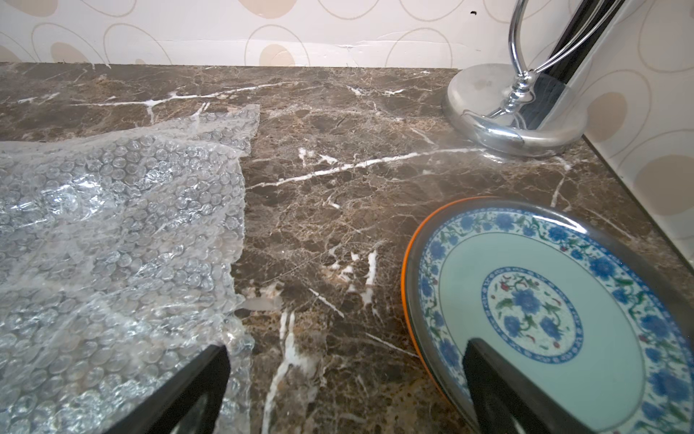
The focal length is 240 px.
Q: How much farther forward along the gripper's axis is the blue-patterned plate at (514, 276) than the fingertips? In inches, please.
A: 2.5
Q: For the fingertips to meet the chrome round-based stand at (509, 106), what sideways, vertical and forward/back shift is required? In inches, please. Use signs: + is right and down and forward.
A: [6.8, -2.7, 8.6]
Q: right shift needed to reach the blue-patterned plate? Yes or no?
A: yes
